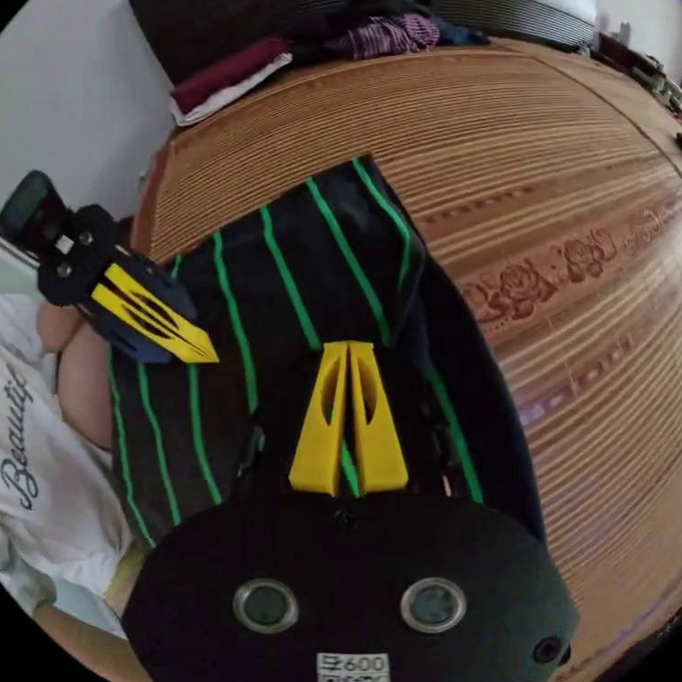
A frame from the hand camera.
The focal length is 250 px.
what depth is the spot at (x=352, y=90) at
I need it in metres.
0.394 meters.

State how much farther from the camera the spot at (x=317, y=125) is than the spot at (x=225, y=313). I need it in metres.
0.082 meters.

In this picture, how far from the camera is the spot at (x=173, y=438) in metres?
0.256 meters.

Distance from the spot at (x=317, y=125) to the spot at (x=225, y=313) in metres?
0.385 meters.

